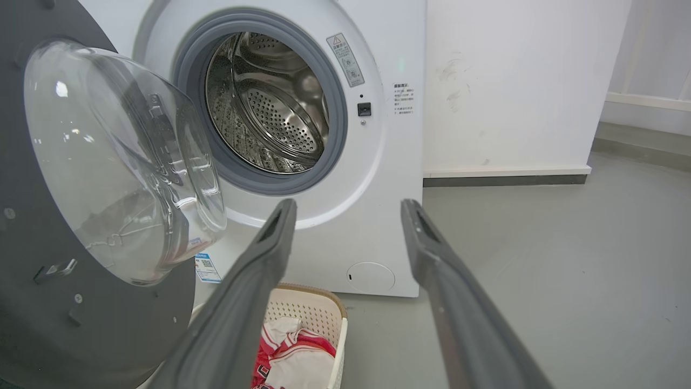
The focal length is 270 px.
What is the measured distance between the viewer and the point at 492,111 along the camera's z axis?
96.0 centimetres

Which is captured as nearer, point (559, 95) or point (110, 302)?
point (110, 302)

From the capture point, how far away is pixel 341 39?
0.41 m

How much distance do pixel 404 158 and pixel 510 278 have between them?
1.636ft

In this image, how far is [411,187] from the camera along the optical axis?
0.49m

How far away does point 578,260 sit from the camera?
71.4 cm

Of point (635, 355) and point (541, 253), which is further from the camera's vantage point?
point (541, 253)

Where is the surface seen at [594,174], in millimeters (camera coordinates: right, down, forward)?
(1034, -70, 1072)

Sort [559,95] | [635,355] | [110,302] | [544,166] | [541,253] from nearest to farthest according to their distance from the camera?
[110,302]
[635,355]
[541,253]
[559,95]
[544,166]

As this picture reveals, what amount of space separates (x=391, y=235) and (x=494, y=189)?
727 mm

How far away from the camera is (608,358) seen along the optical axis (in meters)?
0.50

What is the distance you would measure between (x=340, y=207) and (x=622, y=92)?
5.084 feet

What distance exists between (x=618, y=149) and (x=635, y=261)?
2.616ft

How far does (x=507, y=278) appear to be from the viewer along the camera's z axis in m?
0.70

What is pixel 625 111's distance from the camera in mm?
1234

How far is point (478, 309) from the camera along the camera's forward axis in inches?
2.73

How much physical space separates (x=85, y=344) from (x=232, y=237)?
0.47 m

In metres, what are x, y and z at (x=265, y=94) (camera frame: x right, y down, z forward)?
(-0.251, -0.310, 0.861)

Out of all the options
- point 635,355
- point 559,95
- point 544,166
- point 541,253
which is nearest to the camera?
point 635,355

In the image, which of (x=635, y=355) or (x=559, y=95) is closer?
(x=635, y=355)

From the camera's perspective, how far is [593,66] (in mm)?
827

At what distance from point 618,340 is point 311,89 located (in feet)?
3.17

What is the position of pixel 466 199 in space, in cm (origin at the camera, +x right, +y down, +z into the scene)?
(48.0, 3.0, 104.2)
